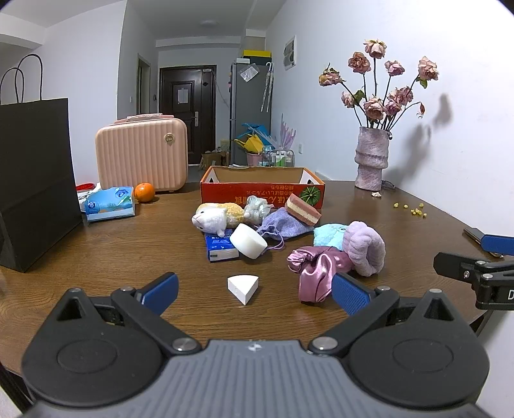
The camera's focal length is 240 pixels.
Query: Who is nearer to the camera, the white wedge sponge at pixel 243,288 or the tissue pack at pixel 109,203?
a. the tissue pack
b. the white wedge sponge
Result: b
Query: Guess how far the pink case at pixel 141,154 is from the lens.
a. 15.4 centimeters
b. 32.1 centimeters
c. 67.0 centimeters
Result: c
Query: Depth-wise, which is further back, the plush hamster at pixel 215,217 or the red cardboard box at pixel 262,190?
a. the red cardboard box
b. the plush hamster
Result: a
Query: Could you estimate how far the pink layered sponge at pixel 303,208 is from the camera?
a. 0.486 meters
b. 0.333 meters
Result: a
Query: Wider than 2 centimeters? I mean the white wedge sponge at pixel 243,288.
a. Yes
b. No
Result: a
